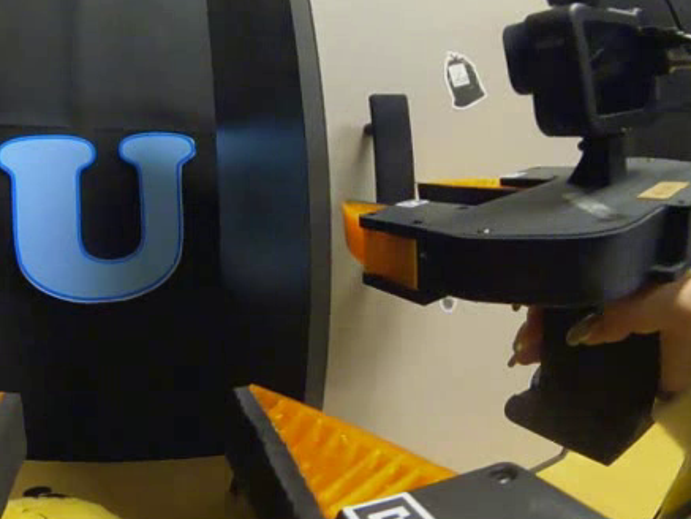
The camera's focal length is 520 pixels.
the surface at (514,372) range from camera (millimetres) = 469
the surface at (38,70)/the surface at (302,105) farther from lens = surface at (38,70)
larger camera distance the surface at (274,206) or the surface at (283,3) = surface at (274,206)
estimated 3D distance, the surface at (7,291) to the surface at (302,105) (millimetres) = 626
